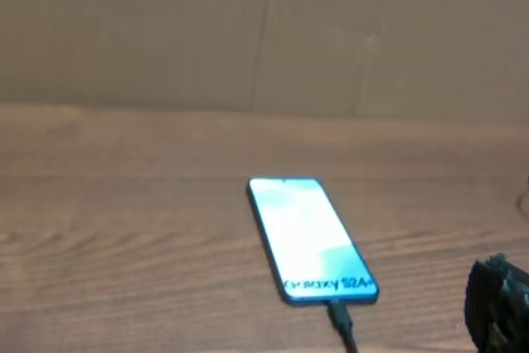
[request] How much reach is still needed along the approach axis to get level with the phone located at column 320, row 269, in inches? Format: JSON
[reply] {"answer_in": 8.5}
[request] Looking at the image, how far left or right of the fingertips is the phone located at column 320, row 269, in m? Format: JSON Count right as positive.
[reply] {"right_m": 0.084}
